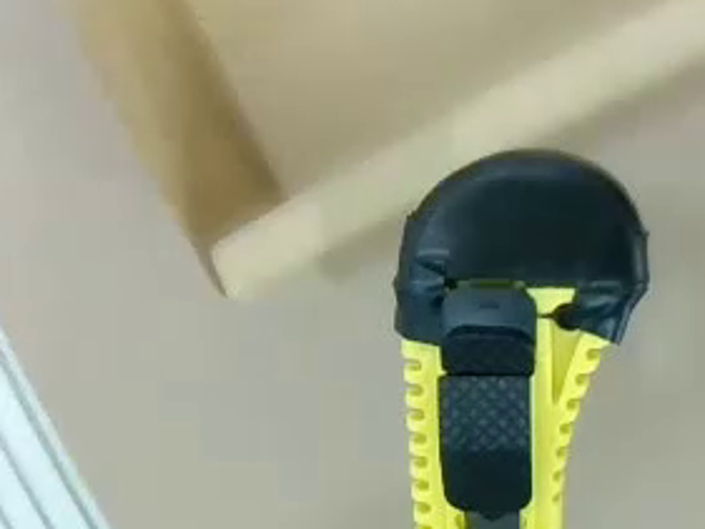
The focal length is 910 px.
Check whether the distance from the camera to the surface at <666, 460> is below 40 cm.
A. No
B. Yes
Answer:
B
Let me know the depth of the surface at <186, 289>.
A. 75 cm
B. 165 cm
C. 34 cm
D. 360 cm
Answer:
C
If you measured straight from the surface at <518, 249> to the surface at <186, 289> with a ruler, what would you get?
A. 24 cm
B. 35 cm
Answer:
A
